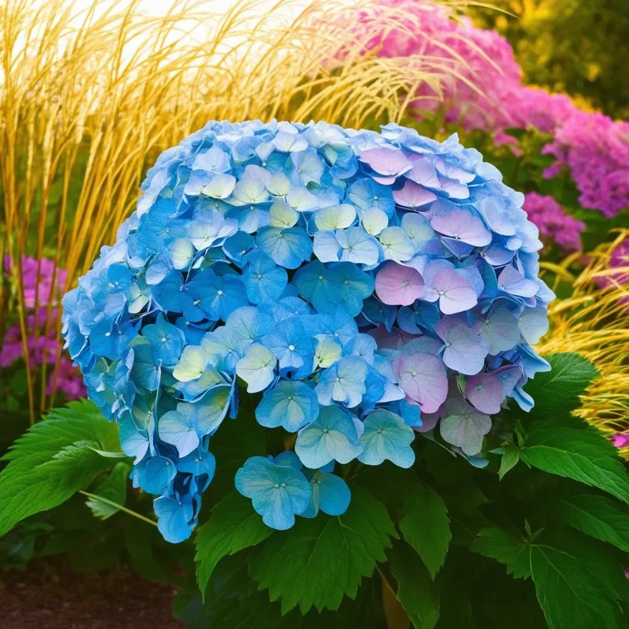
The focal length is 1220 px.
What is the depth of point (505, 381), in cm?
59.5
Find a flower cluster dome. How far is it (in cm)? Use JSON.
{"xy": [309, 309], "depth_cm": 56.7}
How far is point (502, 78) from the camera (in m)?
1.329
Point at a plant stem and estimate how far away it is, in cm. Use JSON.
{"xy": [120, 507], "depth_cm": 71.1}
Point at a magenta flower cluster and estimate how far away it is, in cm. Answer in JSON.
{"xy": [553, 221], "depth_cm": 114.9}
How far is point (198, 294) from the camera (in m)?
0.573
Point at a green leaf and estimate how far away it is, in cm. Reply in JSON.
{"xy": [325, 554], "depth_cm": 55.0}
